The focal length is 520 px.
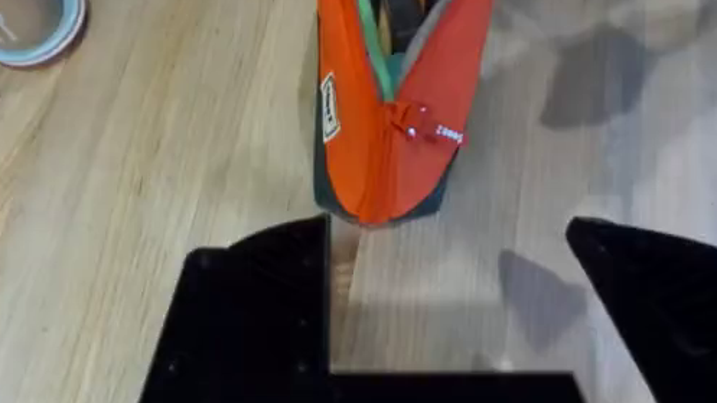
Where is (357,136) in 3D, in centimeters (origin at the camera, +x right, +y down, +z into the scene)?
(-0.1, -3.3, 26.2)

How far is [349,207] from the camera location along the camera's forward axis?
0.948 feet

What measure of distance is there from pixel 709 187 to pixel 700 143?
0.091ft

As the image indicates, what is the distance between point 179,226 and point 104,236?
48 mm

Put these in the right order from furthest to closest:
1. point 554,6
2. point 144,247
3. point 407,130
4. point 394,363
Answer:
point 554,6, point 144,247, point 394,363, point 407,130

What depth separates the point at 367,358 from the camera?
0.993ft

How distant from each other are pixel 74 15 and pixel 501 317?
0.34 metres

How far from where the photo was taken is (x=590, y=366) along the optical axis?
299mm

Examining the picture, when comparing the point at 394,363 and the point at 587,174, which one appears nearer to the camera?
the point at 394,363

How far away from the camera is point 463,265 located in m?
0.32

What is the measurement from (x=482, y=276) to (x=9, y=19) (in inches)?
13.19

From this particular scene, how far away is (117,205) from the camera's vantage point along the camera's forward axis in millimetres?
330

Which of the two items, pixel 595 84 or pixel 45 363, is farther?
pixel 595 84

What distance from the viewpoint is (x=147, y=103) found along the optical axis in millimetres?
349

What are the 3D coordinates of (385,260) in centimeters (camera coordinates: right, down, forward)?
(1.6, 3.5, 31.7)

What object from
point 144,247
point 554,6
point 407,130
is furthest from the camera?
point 554,6

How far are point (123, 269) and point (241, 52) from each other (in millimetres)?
163

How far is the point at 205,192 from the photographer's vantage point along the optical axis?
33.1 centimetres

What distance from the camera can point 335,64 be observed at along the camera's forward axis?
274mm

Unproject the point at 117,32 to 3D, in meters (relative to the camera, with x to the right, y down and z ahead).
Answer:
(-0.172, -0.121, 0.364)

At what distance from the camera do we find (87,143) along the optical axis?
34.3cm

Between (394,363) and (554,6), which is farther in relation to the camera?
(554,6)

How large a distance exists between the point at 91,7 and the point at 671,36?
401mm
